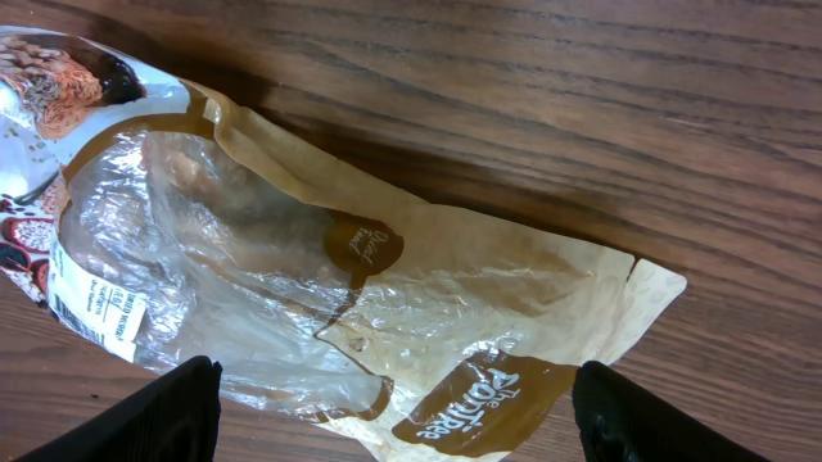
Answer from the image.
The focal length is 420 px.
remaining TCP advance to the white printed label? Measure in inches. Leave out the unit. 1.6
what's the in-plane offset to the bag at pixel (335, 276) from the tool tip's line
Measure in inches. 0.8 left, 0.4 up
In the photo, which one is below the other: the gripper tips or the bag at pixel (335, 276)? the gripper tips
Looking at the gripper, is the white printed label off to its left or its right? left
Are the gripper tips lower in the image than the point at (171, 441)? no
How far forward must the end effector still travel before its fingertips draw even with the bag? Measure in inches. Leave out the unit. 1.1
